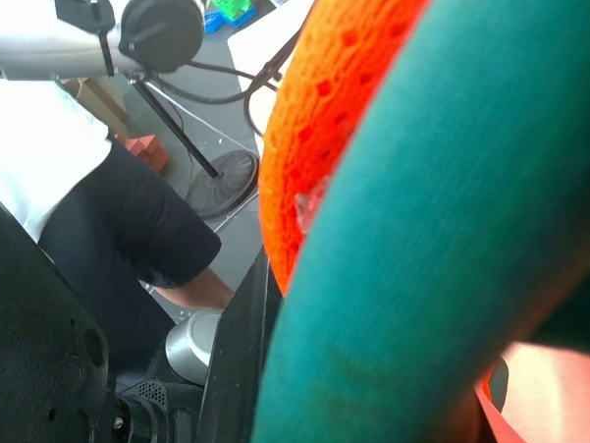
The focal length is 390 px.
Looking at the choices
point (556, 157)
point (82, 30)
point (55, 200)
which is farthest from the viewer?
point (55, 200)

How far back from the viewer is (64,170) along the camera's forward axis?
0.562 metres

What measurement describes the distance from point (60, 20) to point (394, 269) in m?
0.324

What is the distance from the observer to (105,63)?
0.970 ft

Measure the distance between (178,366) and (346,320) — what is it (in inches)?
15.35

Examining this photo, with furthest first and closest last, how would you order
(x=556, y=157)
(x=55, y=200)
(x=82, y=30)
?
(x=55, y=200), (x=82, y=30), (x=556, y=157)

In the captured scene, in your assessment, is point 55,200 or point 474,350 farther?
point 55,200

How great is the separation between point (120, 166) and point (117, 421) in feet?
1.483

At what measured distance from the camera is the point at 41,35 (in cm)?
27.6

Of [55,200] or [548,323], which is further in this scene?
[55,200]

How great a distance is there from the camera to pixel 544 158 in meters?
0.048

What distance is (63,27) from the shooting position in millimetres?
275

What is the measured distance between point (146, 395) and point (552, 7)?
374mm

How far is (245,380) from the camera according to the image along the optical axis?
0.063 metres

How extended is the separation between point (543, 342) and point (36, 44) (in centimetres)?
34.9

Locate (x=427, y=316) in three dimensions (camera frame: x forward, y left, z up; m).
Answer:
(0.053, -0.018, -0.013)

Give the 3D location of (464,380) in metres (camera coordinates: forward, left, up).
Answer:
(0.059, -0.026, -0.024)

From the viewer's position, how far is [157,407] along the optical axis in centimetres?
32.1

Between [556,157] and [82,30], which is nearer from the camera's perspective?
[556,157]

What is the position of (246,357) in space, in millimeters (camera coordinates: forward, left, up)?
(66, 8, -23)

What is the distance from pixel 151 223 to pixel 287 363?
0.655 metres

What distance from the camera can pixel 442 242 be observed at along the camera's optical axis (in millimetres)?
51

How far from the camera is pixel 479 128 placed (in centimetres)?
4.8
